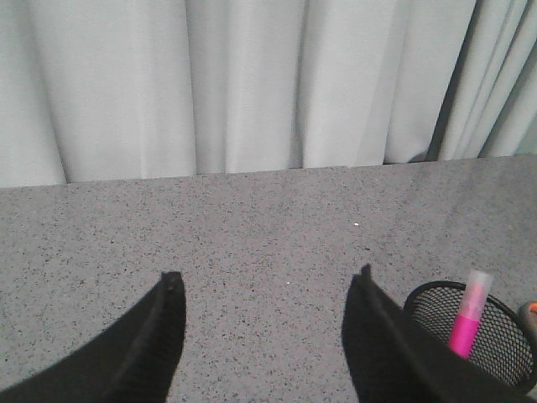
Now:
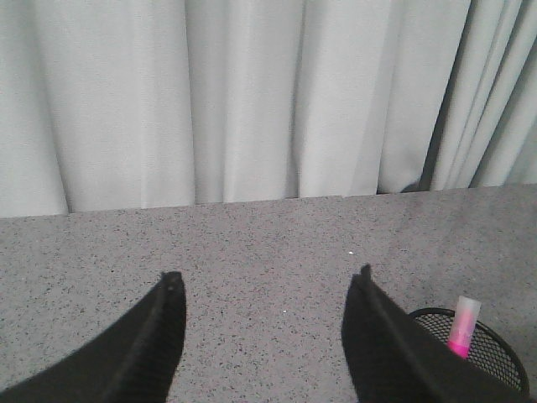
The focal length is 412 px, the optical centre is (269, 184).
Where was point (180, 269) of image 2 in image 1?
[182, 241]
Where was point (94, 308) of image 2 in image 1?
[94, 280]
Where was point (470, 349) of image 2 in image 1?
[480, 323]
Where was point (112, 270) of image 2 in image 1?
[111, 241]
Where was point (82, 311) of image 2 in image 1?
[82, 282]
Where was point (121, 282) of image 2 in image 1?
[121, 253]
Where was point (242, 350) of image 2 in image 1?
[245, 321]
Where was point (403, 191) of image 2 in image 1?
[410, 160]
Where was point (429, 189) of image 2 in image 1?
[437, 159]
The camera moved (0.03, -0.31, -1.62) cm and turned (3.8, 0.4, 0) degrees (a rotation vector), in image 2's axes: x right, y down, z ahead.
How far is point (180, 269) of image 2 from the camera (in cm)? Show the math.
Match in image 1: (182, 241)
Lens distortion: small
Corrected for the turn = (182, 241) rotated by (-3.8, -0.4, 0) degrees = (178, 269)
Parallax in x = 178 - 180 = -2 px, too small to triangulate
Depth by eye: about 46.0 cm
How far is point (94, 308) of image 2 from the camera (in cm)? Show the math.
Match in image 1: (94, 280)
Lens distortion: small
Corrected for the turn = (94, 280) rotated by (-3.8, -0.4, 0) degrees = (87, 310)
Parallax in x = 87 - 94 = -7 px, too small to triangulate
Depth by eye: about 40.3 cm
